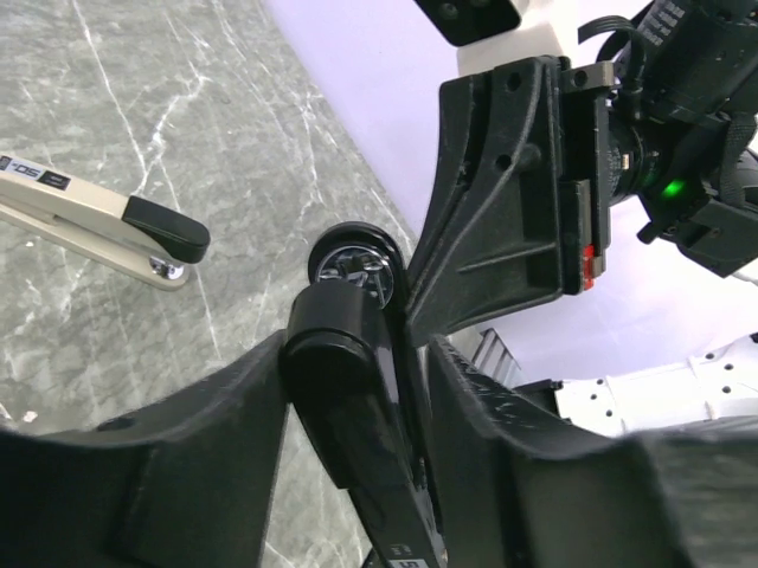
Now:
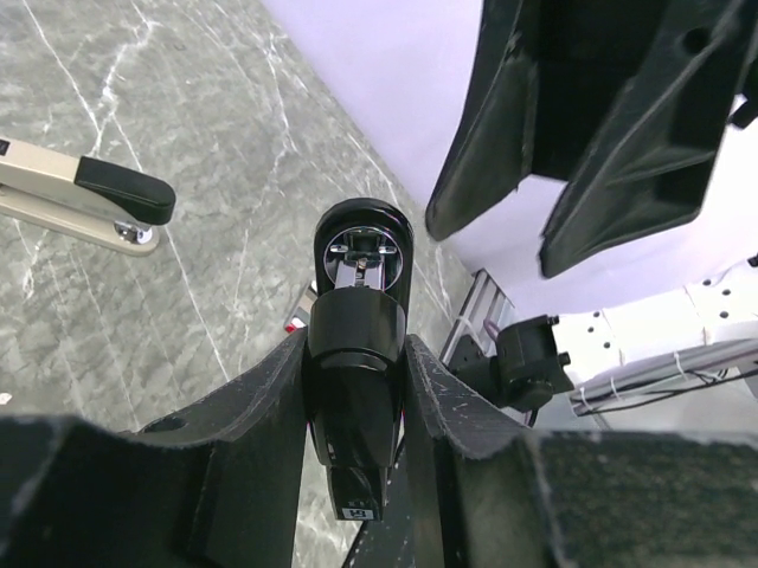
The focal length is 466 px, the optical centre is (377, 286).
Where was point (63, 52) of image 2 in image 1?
[123, 100]
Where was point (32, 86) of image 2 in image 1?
[93, 129]
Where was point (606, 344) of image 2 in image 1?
[609, 413]
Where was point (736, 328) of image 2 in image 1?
[739, 404]
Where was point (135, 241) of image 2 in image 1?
[166, 277]
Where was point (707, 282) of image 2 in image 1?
[710, 356]
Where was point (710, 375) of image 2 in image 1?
hidden
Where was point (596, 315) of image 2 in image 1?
[599, 382]
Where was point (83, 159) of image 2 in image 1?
[131, 197]
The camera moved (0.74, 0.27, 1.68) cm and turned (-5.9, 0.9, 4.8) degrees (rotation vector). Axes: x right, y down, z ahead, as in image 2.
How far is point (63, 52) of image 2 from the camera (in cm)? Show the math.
Match in image 1: (123, 100)
Lens distortion: small
Corrected for the turn = (123, 100) rotated by (5.9, -0.9, -4.8) degrees = (84, 64)
Disparity in x = 84 − 63 = 21 px
Pixels from centre = 84 − 377 = -293 px
Depth = (focal length × move right − pixels from centre × move ahead) / disparity = (466 × 0.74 − (-293) × 1.68) / 21 = (344.84 − (-492.24)) / 21 = 837.08 / 21 = 39.9 cm
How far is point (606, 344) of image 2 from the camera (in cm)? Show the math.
Match in image 1: (609, 413)
Lens distortion: small
Corrected for the turn = (609, 413) rotated by (5.9, -0.9, -4.8) degrees = (603, 343)
Disparity in x = 603 − 606 = -3 px, too small to triangulate
Depth ≈ 46.1 cm
